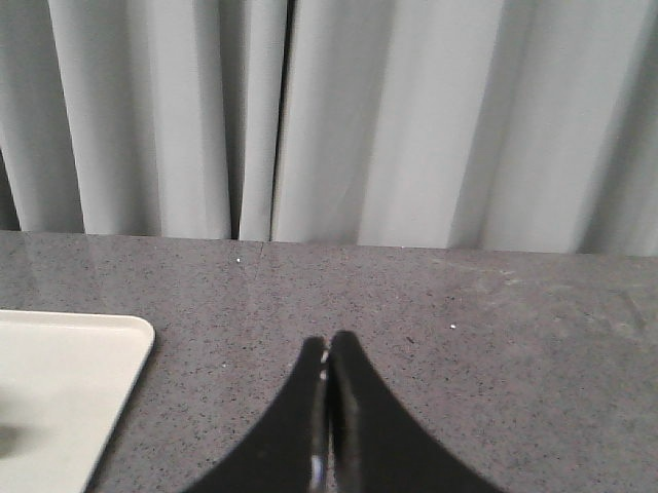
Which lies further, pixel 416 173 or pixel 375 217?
pixel 375 217

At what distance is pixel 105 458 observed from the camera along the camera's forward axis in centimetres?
37.1

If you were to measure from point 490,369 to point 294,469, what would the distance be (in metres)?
0.45

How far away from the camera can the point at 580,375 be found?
0.47m

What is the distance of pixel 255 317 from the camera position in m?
0.53

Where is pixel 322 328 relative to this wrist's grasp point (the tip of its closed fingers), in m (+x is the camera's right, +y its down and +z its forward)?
(-0.007, 0.064, 0.400)

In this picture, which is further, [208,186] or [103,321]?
[208,186]

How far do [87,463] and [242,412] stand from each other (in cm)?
11.5

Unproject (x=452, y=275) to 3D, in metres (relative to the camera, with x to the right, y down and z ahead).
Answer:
(0.155, 0.050, 0.620)

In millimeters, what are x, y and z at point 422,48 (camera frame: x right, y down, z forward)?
(110, -213, 582)

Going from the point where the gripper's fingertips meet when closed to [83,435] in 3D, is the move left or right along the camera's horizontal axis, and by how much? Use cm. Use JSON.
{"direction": "left", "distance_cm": 18.5}

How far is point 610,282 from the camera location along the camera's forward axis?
0.62 metres

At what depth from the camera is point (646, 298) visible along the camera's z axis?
0.59 m

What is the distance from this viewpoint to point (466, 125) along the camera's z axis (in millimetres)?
597

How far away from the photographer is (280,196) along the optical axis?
64.6 centimetres

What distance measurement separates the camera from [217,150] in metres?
0.61

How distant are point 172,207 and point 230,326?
226 mm

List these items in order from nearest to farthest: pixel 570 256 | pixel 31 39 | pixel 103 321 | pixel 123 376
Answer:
pixel 123 376, pixel 103 321, pixel 31 39, pixel 570 256

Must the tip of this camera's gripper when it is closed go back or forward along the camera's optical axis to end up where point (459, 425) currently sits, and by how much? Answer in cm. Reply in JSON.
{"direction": "forward", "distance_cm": 29.8}

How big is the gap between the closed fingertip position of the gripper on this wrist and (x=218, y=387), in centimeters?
35.0

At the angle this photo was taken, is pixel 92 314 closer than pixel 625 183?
Yes

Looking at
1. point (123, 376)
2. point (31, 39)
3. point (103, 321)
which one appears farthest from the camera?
point (31, 39)

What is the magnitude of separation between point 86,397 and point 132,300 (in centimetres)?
13.9

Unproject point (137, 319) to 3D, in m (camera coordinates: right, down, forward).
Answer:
(-0.181, 0.082, 0.489)

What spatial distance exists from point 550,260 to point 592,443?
30.5 cm

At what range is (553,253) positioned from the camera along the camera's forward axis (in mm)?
686

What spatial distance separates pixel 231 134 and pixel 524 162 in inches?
14.80
